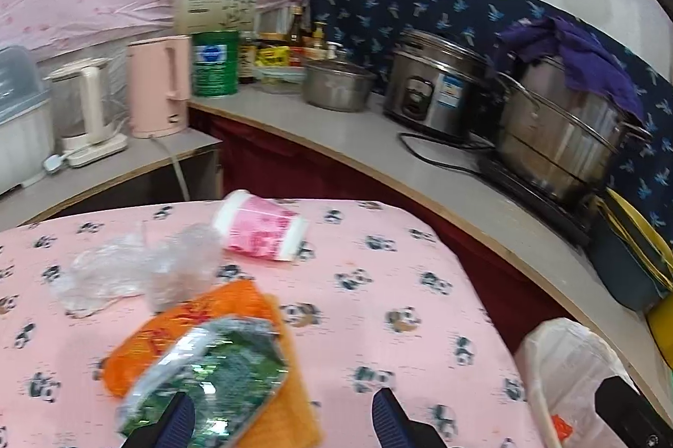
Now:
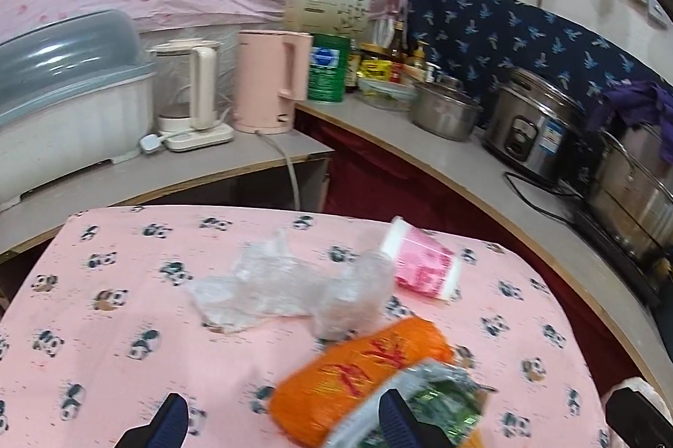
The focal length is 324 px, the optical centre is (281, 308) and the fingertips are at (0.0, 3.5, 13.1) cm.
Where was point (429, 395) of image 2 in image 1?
[227, 348]
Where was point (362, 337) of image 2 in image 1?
[185, 304]
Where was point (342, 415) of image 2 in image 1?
[143, 371]
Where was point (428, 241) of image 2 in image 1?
[268, 207]
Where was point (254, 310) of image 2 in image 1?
[96, 294]
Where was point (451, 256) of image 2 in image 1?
[293, 217]
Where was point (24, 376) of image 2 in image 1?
out of view
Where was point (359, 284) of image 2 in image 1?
[171, 256]
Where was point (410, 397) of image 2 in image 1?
[204, 351]
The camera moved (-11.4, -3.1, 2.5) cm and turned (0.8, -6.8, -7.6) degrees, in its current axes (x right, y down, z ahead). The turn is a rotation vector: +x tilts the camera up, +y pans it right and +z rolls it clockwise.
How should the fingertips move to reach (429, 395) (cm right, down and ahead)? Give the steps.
Match in image 1: (227, 348)
Lens distortion: too large to triangulate
Estimated depth ~ 19.4 cm
Right of the camera ~ 9.9 cm
Down from the camera ~ 5.8 cm
From the fingertips = (right, down, depth) - fingertips = (9.9, 5.8, 19.4) - (0.0, 3.5, 13.1) = (9.9, 2.3, 6.3) cm
If I closed now, would that point be between the fingertips? no
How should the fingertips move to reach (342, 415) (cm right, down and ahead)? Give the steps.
Match in image 1: (143, 371)
Lens distortion: too large to triangulate
Estimated depth ~ 19.5 cm
Right of the camera ~ 3.9 cm
Down from the camera ~ 6.8 cm
From the fingertips = (right, down, depth) - fingertips = (3.9, 6.8, 19.5) - (0.0, 3.5, 13.1) = (3.9, 3.3, 6.4) cm
If I closed now, would that point be between the fingertips? no
